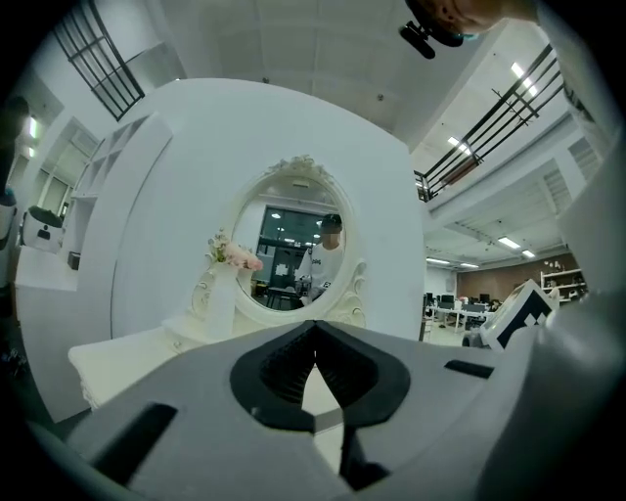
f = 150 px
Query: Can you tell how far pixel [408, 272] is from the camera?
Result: The camera is 58.3 cm from pixel [408, 272].
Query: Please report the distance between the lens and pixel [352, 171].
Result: Roughly 64.6 cm.
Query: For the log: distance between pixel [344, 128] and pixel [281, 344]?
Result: Estimated: 103.3 cm.
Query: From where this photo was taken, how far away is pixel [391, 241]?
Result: Close to 59.9 cm.
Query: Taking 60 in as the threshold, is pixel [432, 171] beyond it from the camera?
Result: yes
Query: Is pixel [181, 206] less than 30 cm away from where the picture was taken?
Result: no
